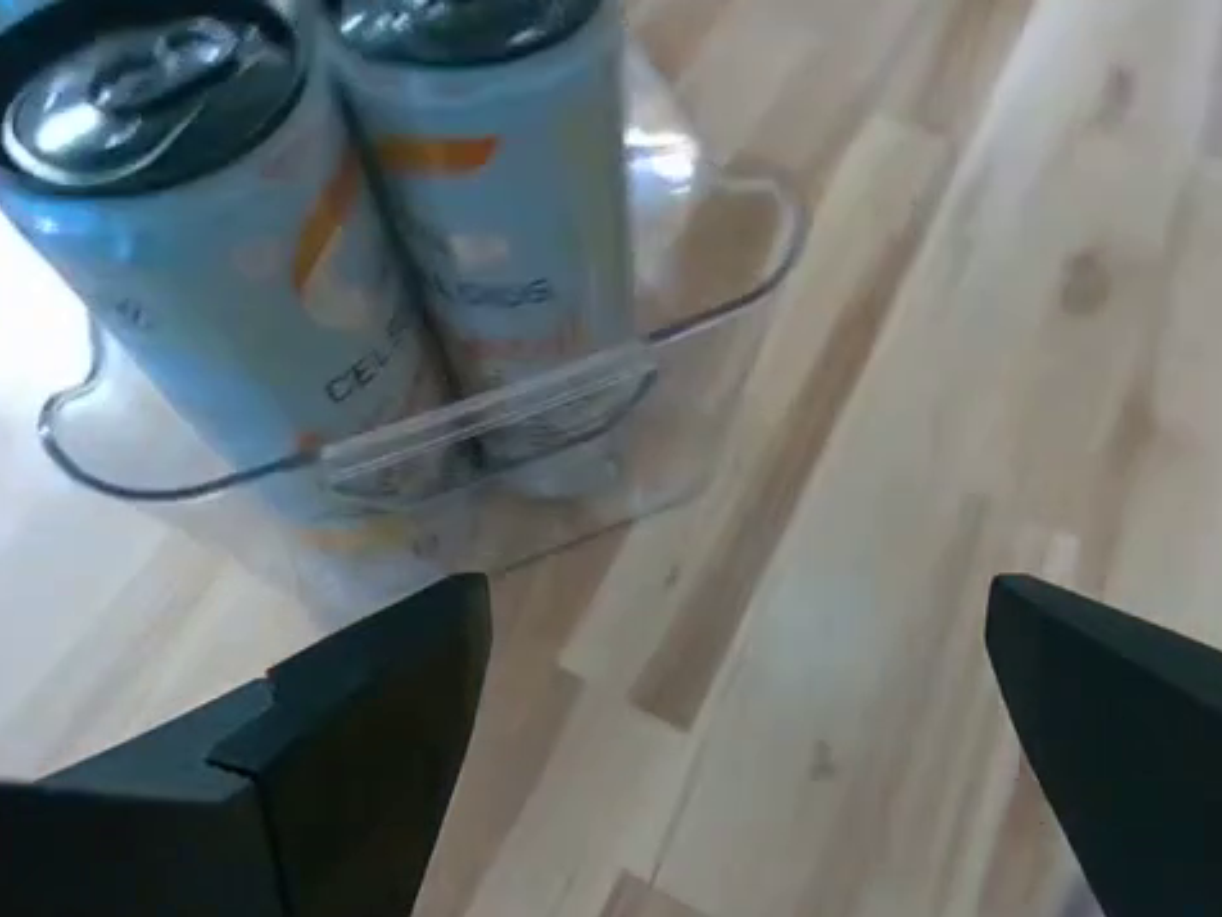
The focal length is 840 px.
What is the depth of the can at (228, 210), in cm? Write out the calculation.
Actual size ≈ 5.0 cm
Edges: (63, 275), (357, 161)
Apparent size = √((357 - 63)² + (275 - 161)²) = 315 px
Depth = focal length × actual size / apparent size = 840 × 5.0 / 315 = 13.3 cm
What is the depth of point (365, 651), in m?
0.08
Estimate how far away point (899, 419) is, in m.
0.29
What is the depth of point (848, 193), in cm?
34.8
